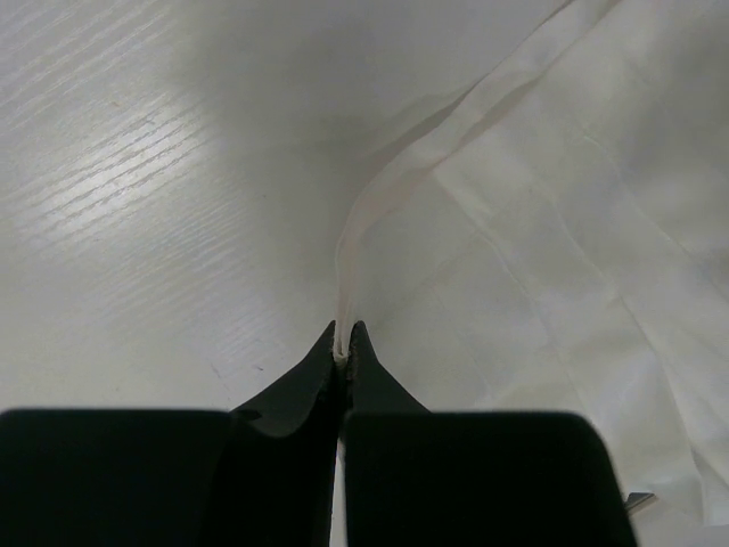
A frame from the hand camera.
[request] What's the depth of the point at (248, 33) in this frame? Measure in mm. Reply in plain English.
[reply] The depth is 166 millimeters.
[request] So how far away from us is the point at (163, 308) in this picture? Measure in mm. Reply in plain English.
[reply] It's 205 millimeters away.
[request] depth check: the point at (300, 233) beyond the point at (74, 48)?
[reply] Yes.
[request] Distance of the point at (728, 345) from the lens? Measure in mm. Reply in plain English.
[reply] About 258 millimeters from the camera.
